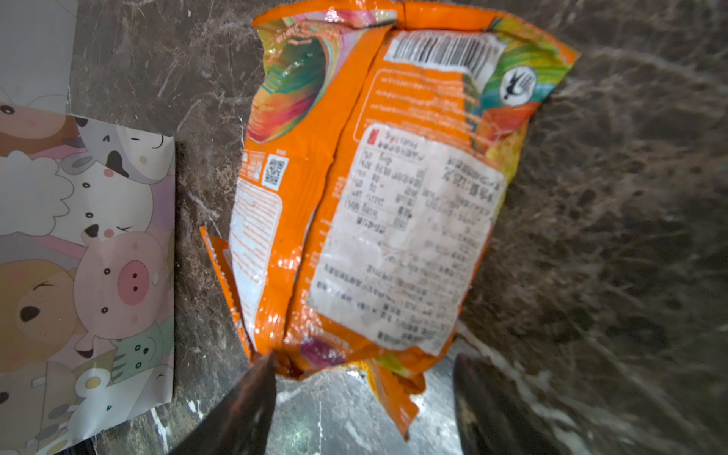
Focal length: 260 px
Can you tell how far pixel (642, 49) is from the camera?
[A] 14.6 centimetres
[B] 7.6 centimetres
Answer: B
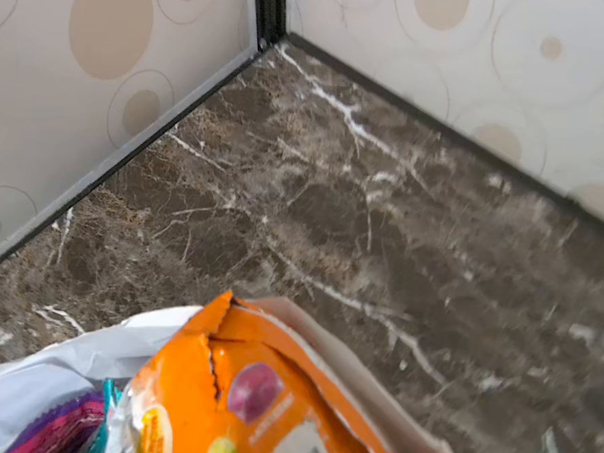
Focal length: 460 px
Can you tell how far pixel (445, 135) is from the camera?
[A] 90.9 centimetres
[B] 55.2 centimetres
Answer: B
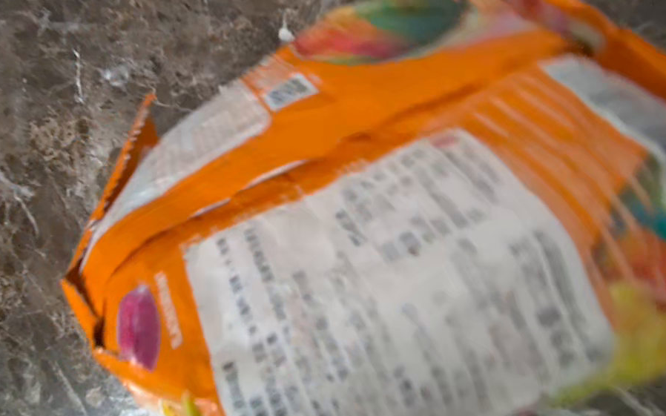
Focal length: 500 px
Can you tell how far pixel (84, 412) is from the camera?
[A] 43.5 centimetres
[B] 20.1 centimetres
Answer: B
